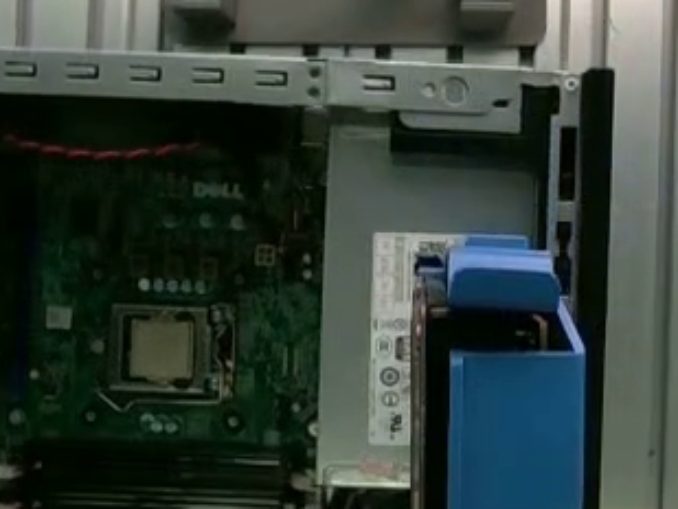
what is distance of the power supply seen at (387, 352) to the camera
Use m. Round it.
Looks like 0.32 m.

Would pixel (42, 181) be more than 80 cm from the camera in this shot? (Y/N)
N

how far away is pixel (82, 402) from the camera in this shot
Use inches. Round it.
Depth: 19 in.

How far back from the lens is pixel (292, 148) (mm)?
I'd estimate 459 mm.

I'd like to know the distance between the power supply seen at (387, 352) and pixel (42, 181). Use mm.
I get 242 mm.

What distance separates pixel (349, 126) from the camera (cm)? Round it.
It's about 32 cm away.

